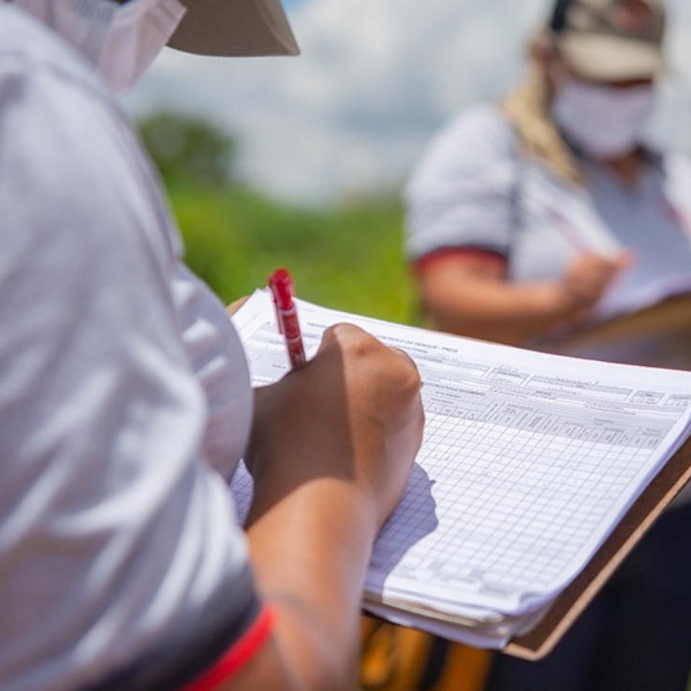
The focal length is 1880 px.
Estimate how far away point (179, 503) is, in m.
1.069
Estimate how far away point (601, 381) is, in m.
1.331
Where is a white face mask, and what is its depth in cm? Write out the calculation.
Position in the image: (601, 115)
Endpoints: (552, 113), (647, 118)
Size in pixels = √((647 − 552)² + (118 − 113)²) = 95 px
Real size ≈ 10.6 cm
Distance = focal length × real size / size in pixels = 1880 × 10.6 / 95 = 209.8 cm
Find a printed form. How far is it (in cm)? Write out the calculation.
Position in the image: (502, 467)
Endpoints: (240, 471), (657, 471)
Size in pixels = 657 − 240 = 417 px
Real size ≈ 28.1 cm
Distance = focal length × real size / size in pixels = 1880 × 28.1 / 417 = 126.7 cm
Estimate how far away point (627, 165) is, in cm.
214.1
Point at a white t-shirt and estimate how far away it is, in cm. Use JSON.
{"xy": [574, 219], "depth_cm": 202.3}
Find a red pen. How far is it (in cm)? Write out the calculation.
Position in the image: (286, 316)
Endpoints: (277, 269), (298, 367)
Size in pixels = √((298 − 277)² + (367 − 269)²) = 100 px
Real size ≈ 6.6 cm
Distance = focal length × real size / size in pixels = 1880 × 6.6 / 100 = 124.1 cm
